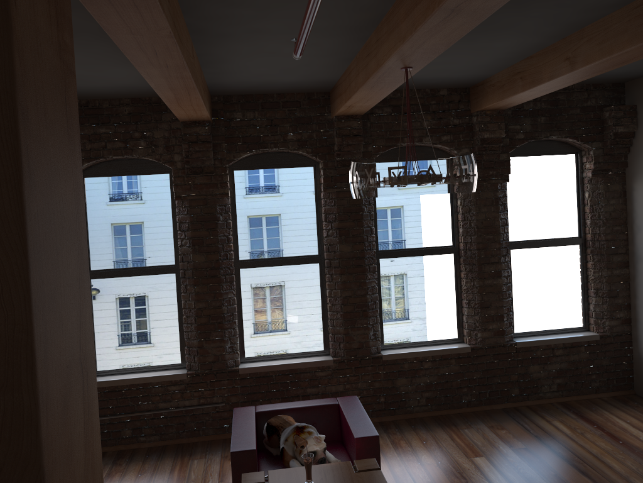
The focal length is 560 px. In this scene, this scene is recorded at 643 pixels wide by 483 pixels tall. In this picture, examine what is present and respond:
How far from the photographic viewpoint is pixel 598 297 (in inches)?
240

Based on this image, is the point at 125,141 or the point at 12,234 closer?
the point at 12,234

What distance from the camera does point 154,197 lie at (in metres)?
5.60

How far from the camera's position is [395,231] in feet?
19.5

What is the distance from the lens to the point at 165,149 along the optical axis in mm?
5377

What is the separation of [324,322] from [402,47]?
3.47 m

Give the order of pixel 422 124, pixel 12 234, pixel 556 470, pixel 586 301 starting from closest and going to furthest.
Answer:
pixel 12 234 → pixel 556 470 → pixel 422 124 → pixel 586 301

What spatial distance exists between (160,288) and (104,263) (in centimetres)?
61

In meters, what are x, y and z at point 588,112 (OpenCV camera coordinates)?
(2.85, -1.10, 5.94)

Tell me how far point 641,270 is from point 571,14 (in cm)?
354

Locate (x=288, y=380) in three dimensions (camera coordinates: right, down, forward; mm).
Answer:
(-333, 1666, 5624)

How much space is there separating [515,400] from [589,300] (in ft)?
4.57

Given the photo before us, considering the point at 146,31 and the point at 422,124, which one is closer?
the point at 146,31

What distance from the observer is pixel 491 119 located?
5628mm

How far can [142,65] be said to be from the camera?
3105 millimetres

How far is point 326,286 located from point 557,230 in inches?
105

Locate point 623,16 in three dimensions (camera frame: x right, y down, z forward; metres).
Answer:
(1.85, -1.22, 3.40)

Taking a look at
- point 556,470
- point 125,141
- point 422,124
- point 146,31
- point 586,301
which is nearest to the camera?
point 146,31

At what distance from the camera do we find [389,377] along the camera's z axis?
5.76 meters

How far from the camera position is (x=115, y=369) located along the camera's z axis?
557cm

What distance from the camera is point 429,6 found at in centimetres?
254

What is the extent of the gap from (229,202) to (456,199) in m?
2.40
